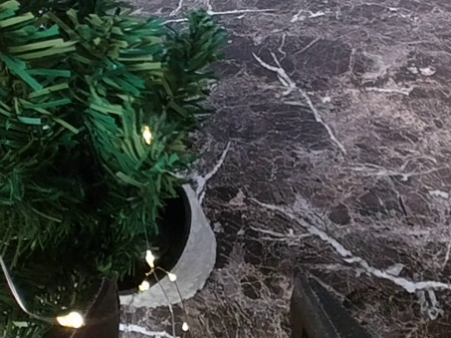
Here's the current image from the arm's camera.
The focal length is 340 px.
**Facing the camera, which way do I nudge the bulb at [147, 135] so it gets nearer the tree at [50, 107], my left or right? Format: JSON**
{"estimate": "right"}

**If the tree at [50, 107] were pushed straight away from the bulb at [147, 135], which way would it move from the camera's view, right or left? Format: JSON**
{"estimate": "left"}

